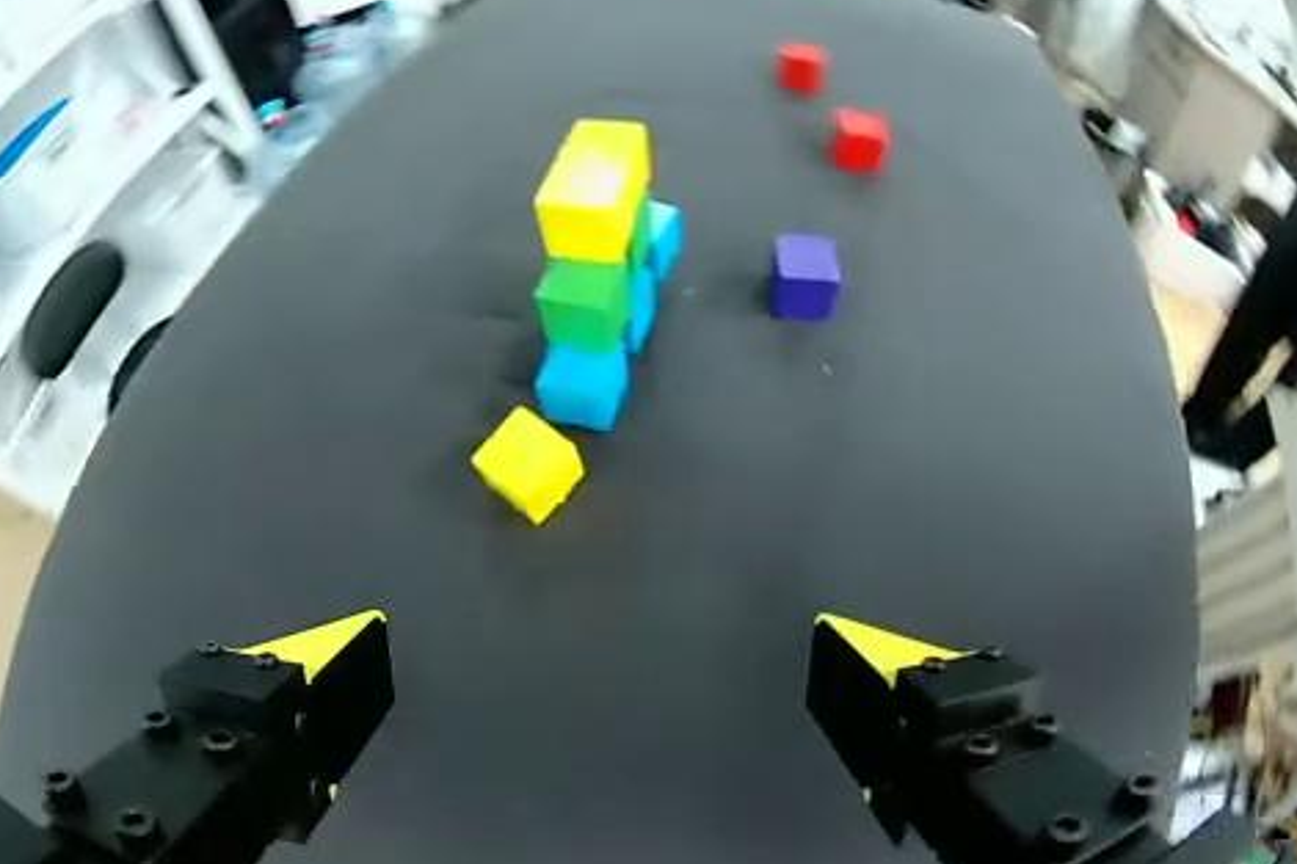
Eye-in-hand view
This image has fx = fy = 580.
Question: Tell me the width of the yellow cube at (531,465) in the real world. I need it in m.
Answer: 0.039 m

